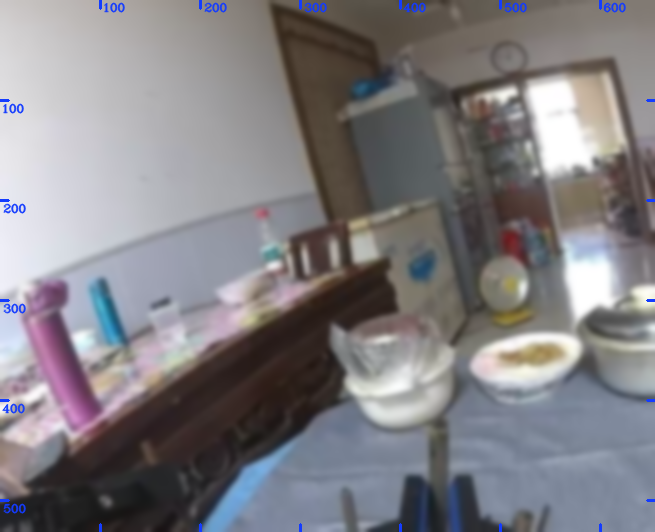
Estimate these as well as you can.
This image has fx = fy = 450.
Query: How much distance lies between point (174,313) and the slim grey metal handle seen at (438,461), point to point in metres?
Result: 0.91 metres
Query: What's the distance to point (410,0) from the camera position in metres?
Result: 3.52 metres
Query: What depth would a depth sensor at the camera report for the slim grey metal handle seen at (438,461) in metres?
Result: 0.11 metres
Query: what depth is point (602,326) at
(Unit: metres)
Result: 0.52 metres
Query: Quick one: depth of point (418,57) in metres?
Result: 4.60 metres
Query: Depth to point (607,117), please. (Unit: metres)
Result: 3.91 metres
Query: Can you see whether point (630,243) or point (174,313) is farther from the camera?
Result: point (630,243)
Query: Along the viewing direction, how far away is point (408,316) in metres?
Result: 0.70 metres
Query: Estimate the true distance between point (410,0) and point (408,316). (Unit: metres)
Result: 3.85 metres
